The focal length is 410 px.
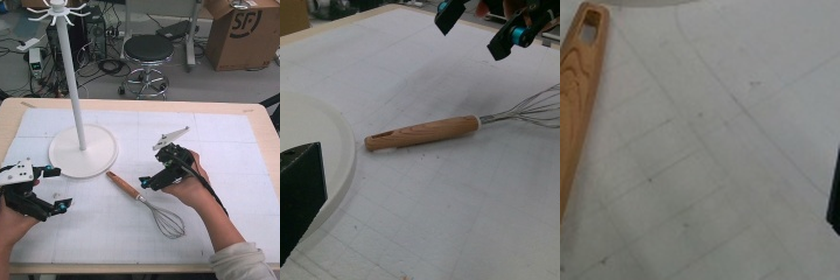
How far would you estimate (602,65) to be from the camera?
19.7 cm

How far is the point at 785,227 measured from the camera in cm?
17.4

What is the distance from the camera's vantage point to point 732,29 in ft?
0.69

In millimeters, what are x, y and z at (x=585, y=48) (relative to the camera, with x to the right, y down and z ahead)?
(-52, -42, 183)

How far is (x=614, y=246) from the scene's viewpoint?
6.43 inches

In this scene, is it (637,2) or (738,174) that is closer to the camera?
(738,174)

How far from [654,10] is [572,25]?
45 millimetres

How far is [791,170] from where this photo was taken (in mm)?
184

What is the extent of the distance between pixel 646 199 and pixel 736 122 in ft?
0.17

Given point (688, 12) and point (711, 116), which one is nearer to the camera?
point (711, 116)

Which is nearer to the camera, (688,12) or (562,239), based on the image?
(562,239)

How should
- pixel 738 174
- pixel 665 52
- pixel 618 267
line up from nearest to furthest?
pixel 618 267
pixel 738 174
pixel 665 52

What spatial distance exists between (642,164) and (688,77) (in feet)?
0.16

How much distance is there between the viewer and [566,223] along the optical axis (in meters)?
0.17

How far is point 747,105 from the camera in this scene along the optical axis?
0.20 m

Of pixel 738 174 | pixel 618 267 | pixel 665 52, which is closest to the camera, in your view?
pixel 618 267

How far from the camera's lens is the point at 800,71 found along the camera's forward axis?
205mm

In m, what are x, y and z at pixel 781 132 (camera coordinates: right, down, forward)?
(0.034, -0.003, 0.191)

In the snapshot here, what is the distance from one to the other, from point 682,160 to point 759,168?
0.103 ft

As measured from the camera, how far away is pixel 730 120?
191mm

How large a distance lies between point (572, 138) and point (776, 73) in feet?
0.33

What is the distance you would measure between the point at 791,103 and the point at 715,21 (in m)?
0.06

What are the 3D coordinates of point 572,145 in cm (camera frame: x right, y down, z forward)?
(-5.2, 0.2, 16.5)
